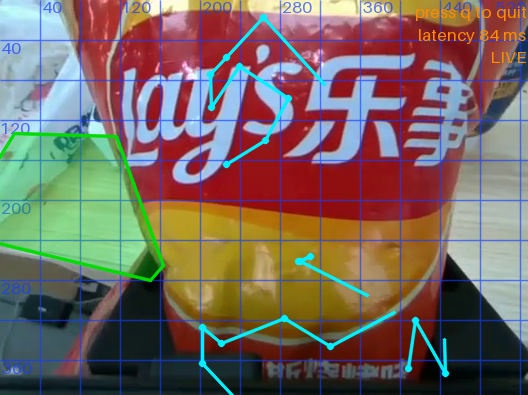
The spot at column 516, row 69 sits 22.3 cm from the camera.
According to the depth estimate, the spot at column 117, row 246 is 34.8 cm from the camera.
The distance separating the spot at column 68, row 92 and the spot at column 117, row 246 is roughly 16.5 cm.
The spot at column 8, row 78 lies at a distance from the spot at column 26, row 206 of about 23.7 cm.
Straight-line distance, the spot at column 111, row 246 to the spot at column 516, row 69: 35.2 cm.
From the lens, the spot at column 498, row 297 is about 25.6 cm away.
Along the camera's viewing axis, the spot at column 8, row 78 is 50.8 cm out.
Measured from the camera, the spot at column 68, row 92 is 36.5 cm away.
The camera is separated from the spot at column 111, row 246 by 34.9 cm.
